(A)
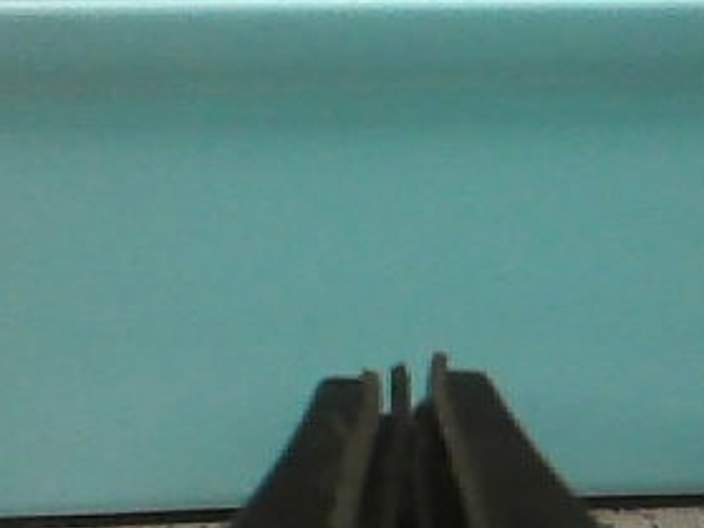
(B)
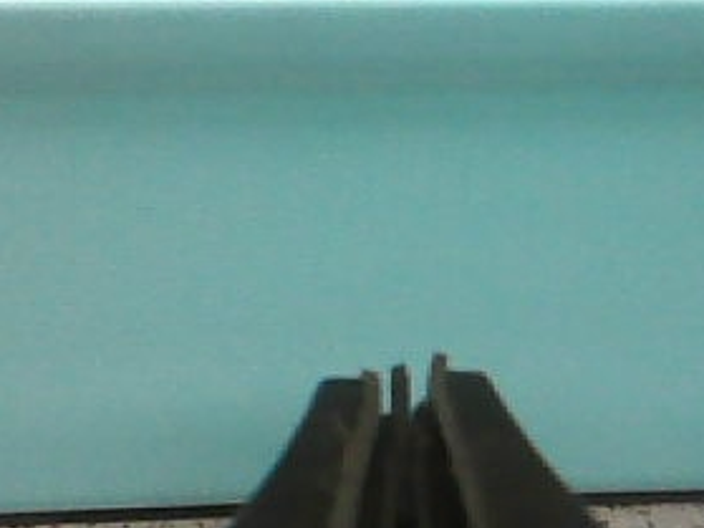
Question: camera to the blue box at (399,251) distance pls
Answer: 20.5 centimetres

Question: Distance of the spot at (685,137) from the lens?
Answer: 19.5 centimetres

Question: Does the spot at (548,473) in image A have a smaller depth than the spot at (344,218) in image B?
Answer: yes

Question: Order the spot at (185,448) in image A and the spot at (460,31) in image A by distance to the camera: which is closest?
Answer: the spot at (460,31) in image A

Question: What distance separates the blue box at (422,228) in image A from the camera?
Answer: 20.2 centimetres

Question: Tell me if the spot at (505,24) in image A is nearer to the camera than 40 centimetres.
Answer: yes

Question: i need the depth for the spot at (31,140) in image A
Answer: 19.1 centimetres

